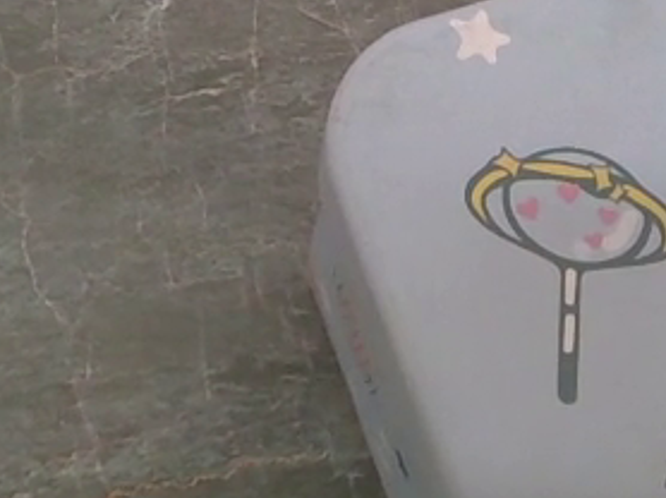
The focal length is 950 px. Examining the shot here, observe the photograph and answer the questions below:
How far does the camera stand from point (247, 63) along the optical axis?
0.174 meters

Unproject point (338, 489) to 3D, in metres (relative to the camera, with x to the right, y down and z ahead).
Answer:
(0.001, 0.041, 0.161)

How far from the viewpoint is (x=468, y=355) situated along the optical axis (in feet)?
0.298

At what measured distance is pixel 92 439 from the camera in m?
0.160

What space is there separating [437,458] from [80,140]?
0.103m

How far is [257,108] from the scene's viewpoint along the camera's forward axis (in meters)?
0.173

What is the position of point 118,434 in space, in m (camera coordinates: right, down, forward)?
(-0.036, 0.031, 0.160)

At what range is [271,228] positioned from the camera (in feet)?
0.553

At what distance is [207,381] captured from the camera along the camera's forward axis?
0.534 ft

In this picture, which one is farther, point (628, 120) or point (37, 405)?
point (37, 405)

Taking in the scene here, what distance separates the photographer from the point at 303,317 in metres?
0.166

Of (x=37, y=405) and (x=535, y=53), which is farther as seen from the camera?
(x=37, y=405)

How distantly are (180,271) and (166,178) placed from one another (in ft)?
0.056

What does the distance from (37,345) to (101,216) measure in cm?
2.5

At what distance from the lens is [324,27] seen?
17.7 cm

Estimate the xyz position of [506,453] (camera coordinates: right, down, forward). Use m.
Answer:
(0.017, 0.019, 0.090)

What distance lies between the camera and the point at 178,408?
162mm

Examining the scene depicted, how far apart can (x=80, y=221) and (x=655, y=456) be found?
0.359 feet

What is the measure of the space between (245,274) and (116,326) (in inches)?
0.93

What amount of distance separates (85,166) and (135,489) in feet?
0.185
